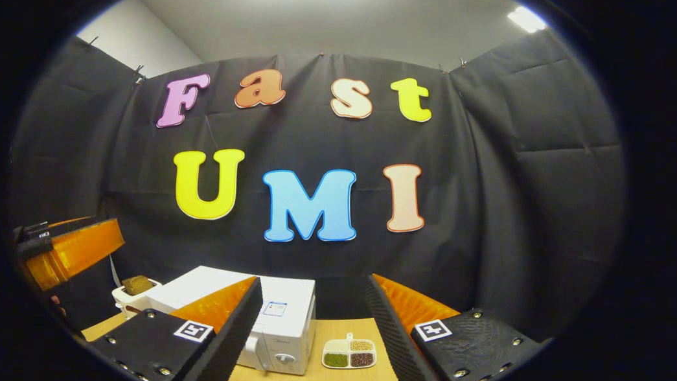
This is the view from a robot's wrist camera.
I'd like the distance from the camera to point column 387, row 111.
approximately 797 mm
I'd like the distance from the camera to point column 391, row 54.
approximately 1592 mm
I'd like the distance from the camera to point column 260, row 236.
approximately 696 mm
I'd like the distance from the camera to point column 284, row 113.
approximately 749 mm
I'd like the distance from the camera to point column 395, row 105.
approximately 806 mm
